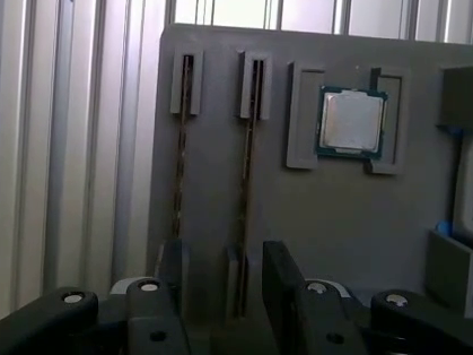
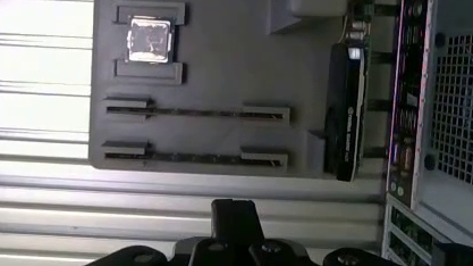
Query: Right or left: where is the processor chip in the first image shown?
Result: Right.
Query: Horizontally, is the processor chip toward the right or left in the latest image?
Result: Left.
